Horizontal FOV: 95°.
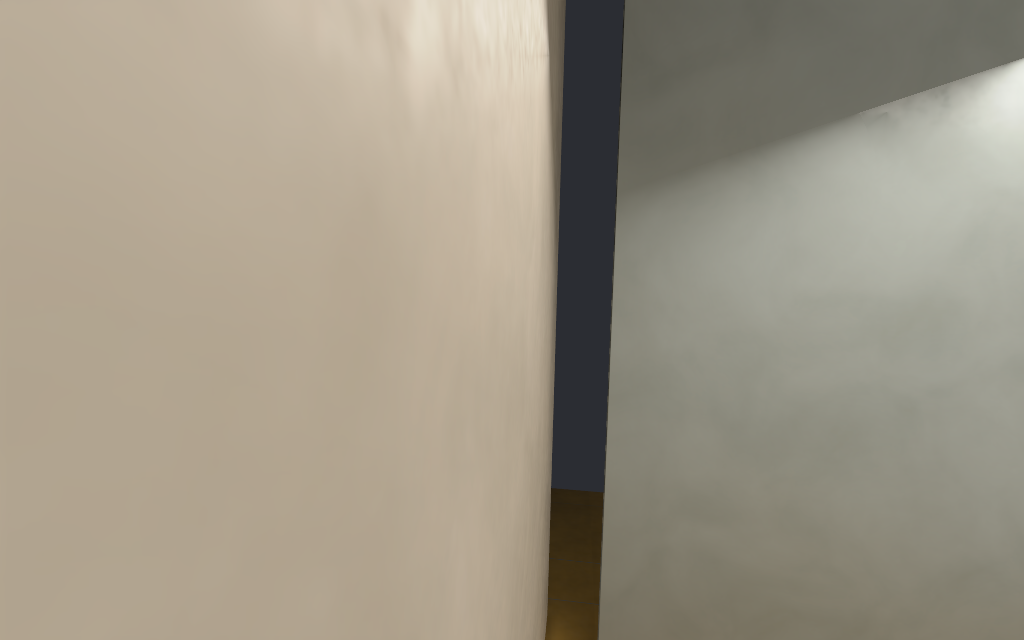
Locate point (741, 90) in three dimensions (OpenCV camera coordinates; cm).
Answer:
(72.2, -72.2, 147.4)

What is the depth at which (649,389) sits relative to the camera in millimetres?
1600

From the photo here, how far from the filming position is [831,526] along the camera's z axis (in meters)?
1.56

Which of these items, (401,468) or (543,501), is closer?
(401,468)

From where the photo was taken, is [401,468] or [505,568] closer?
[401,468]

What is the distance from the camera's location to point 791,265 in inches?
59.07

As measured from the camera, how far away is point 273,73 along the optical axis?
13.1cm

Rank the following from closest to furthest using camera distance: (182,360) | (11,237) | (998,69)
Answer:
(11,237) < (182,360) < (998,69)

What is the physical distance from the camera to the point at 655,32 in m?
1.49

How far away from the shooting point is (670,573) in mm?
1648

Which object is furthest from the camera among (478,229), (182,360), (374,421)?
(478,229)

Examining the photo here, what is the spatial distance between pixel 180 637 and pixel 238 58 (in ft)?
0.45

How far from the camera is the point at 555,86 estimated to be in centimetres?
133.9

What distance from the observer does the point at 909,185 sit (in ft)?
4.70

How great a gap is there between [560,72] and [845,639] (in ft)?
7.02

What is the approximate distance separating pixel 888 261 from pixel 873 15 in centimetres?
73.8

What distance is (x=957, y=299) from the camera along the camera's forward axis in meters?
1.44

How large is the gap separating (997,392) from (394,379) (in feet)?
6.53

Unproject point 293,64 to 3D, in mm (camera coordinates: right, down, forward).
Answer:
(-65, -76, 140)

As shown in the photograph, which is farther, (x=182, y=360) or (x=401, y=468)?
(x=401, y=468)

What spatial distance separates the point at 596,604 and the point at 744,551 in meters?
0.78

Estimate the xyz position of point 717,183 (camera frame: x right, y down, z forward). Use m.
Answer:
(0.662, -0.440, 1.509)

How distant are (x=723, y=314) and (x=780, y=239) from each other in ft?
0.96
